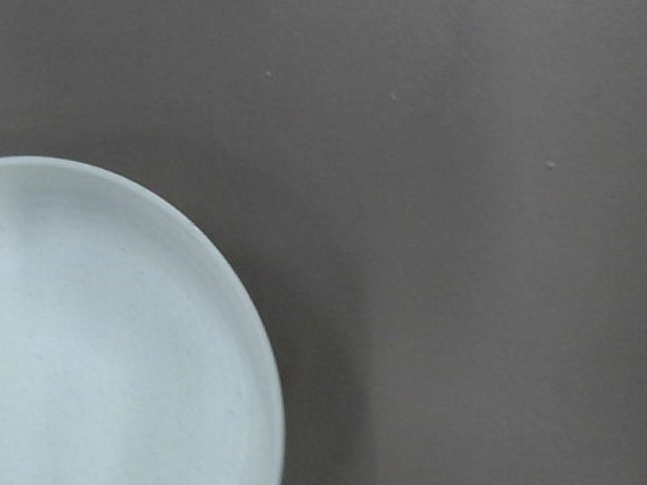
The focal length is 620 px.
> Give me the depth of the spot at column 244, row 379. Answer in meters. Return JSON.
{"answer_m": 0.238}
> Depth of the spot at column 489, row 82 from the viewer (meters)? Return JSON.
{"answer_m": 0.245}
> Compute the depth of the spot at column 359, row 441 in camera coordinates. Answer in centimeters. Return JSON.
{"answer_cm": 24.3}
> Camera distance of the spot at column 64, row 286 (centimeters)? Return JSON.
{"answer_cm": 24.7}
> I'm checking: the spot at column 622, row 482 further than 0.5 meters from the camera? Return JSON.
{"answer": false}
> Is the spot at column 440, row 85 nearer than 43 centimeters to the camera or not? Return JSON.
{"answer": true}
